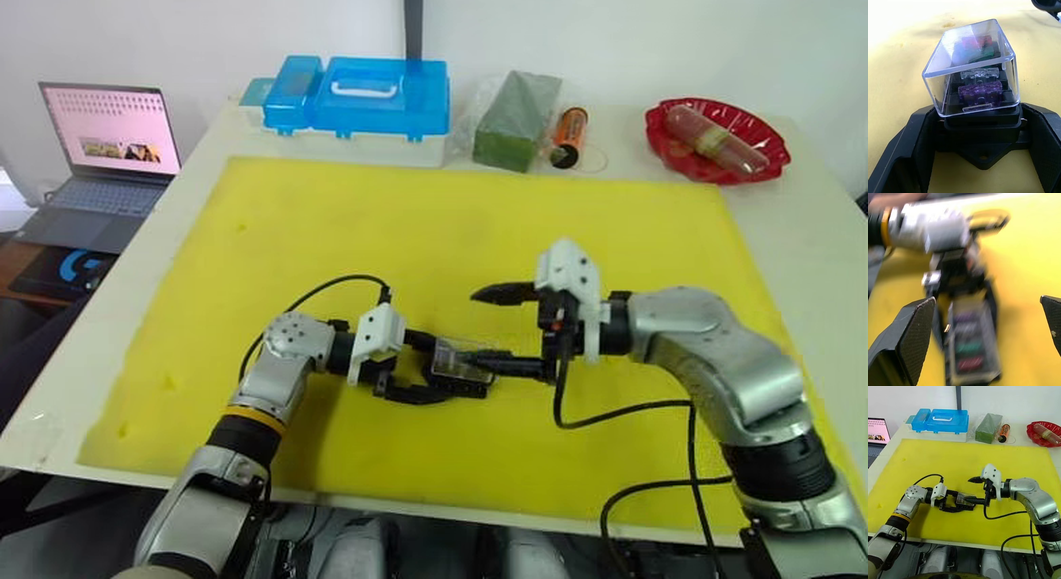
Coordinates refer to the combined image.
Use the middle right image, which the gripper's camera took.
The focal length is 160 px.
1. So how far is the point at (953, 348) from the fuse box at pixel (972, 354) in m?
0.018 metres
2. Could you figure out which of the fuse box at pixel (972, 354) and the point at (911, 315) is farther away?
(a) the fuse box at pixel (972, 354)
(b) the point at (911, 315)
(a)
3. What margin of depth does the point at (964, 260) have over the point at (925, 308)?
(a) 0.193 metres
(b) 0.046 metres
(c) 0.095 metres
(d) 0.394 metres
(c)
4. What is the distance between the point at (906, 226) and the point at (960, 236), measured point to point?
(a) 0.117 metres
(b) 0.057 metres
(a)
5. Depth reading at the point at (906, 226)?
(a) 0.225 metres
(b) 0.029 metres
(c) 0.114 metres
(d) 0.057 metres
(a)
